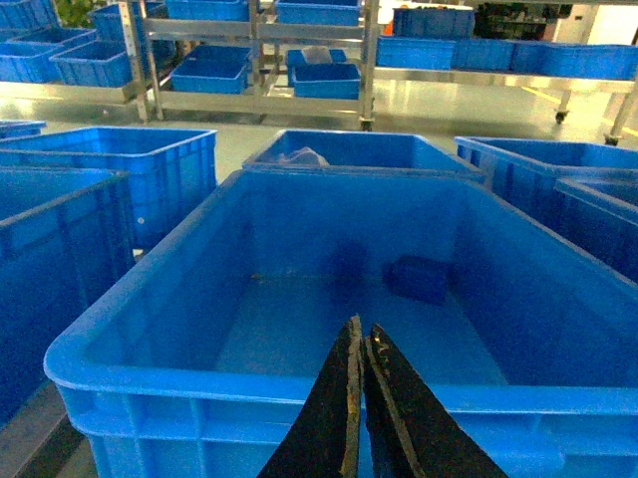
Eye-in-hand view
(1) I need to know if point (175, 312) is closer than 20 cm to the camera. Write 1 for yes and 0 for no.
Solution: 0
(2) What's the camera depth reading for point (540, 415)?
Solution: around 15.8 cm
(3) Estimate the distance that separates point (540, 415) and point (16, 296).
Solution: around 38.5 cm
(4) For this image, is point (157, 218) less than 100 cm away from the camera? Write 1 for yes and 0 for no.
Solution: 1
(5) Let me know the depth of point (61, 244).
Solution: around 38.7 cm
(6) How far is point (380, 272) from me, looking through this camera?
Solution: around 58.3 cm
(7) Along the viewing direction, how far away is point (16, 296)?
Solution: around 33.3 cm
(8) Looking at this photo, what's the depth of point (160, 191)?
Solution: around 68.3 cm
